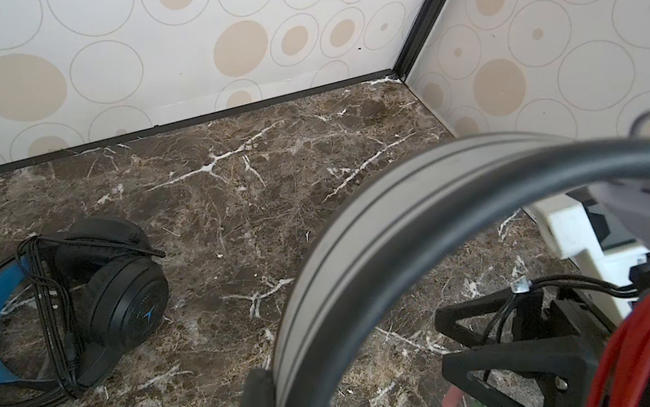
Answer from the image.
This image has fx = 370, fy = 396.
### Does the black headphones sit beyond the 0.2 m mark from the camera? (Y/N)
Y

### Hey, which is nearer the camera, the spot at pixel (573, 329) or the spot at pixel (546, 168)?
The spot at pixel (546, 168) sits closer.

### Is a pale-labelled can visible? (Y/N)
N

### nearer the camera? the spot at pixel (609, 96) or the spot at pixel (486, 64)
The spot at pixel (609, 96) is in front.

